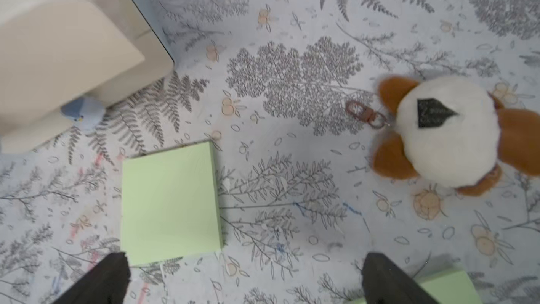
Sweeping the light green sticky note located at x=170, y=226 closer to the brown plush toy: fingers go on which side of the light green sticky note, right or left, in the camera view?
left

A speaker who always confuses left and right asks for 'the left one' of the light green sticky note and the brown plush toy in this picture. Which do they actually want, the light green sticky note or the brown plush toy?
the brown plush toy

